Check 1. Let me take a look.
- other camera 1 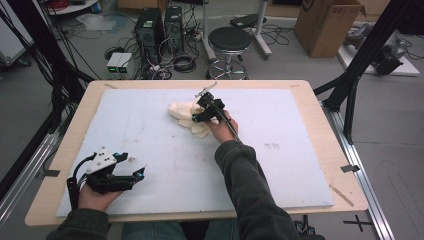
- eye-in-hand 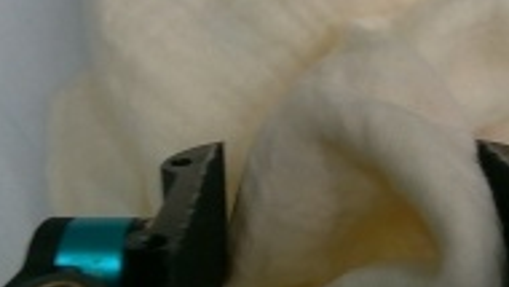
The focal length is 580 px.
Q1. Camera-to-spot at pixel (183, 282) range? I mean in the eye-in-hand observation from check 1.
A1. 7.5cm

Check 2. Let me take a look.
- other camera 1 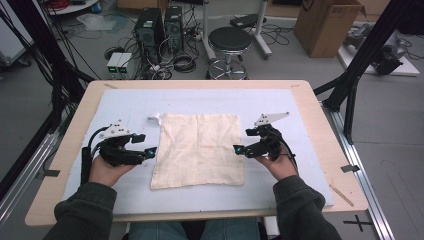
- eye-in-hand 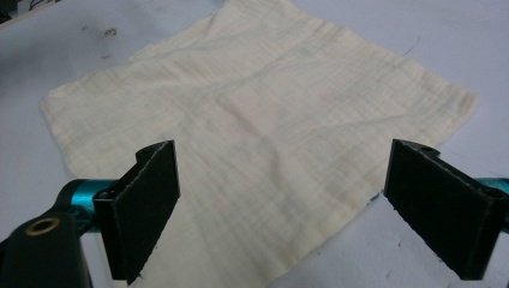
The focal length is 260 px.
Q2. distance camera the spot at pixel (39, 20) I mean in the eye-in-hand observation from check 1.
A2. 16.0cm

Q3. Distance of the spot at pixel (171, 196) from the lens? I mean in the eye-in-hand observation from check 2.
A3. 9.7cm

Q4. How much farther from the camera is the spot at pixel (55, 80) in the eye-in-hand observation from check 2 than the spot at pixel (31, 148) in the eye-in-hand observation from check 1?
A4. 15.9cm

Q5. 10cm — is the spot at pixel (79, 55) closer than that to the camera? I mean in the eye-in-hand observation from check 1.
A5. No

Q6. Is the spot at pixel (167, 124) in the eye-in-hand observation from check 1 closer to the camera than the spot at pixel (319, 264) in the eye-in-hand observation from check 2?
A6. Yes

